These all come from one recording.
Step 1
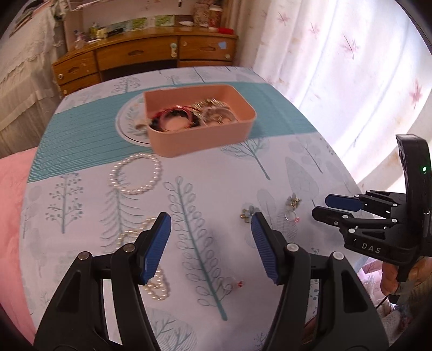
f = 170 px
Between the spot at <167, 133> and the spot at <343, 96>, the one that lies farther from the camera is the spot at <343, 96>.
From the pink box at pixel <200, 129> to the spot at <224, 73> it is 13.6 in.
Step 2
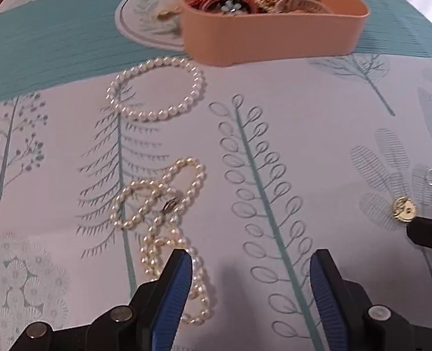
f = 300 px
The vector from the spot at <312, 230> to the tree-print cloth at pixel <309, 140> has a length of 2.6 in.
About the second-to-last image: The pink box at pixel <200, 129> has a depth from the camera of 8.7 in.
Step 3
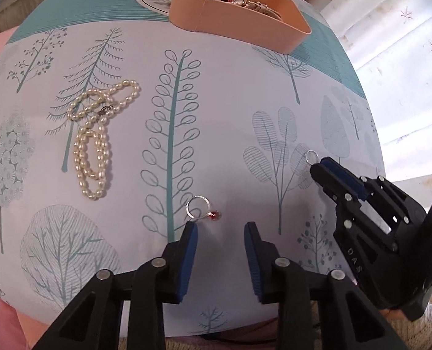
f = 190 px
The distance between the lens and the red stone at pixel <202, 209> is 5.3 in.
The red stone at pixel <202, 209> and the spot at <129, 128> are 3.2 in apart.
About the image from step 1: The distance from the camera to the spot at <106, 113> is 11.7 in.
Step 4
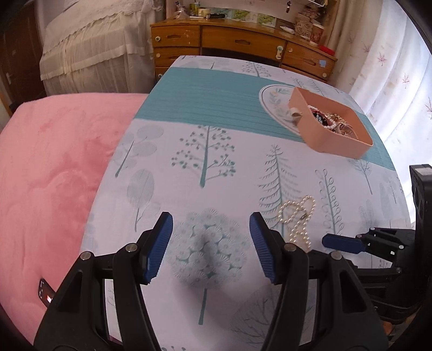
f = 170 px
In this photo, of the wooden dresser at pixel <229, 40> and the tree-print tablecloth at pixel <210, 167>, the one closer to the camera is the tree-print tablecloth.
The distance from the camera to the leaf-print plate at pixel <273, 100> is 12.5 in.
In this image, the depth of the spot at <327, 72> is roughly 28.2 in.
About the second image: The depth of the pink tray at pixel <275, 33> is 8.7 in.
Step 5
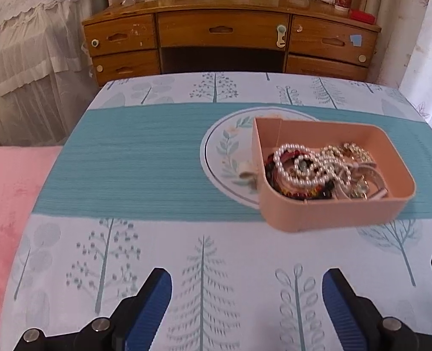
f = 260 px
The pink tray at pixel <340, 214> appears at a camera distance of 9.1 in.
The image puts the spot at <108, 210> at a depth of 11.1 in.
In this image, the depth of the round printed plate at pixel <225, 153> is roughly 13.2 in.
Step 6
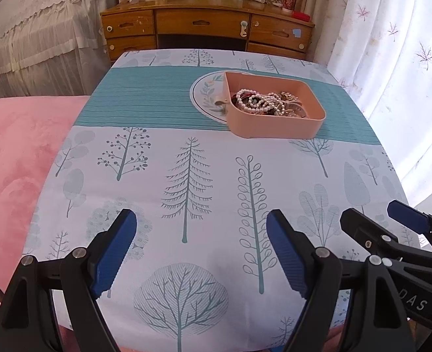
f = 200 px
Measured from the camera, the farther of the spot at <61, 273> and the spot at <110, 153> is the spot at <110, 153>.
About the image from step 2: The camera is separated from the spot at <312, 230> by 6.6 in.
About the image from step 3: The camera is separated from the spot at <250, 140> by 6.2 in.
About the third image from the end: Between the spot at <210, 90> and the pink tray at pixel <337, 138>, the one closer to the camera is the pink tray at pixel <337, 138>.
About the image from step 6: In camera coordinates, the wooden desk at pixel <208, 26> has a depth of 32.3 in.
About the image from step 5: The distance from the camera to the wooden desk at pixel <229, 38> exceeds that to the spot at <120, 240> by 24.9 in.
